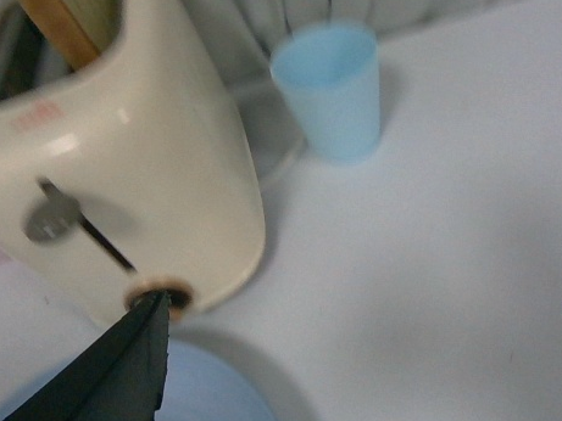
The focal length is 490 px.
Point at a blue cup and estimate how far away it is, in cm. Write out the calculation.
Position in the image: (324, 68)
Endpoints: (323, 25), (327, 158)
Size in the image = sqrt((327 - 323)^2 + (158 - 25)^2) = 133 px
Real size: about 11.1 cm
Distance = focal length * real size / size in the image = 490 * 11.1 / 133 = 40.9 cm
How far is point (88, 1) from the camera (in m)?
0.271
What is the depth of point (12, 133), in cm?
22.5
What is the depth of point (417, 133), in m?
0.443
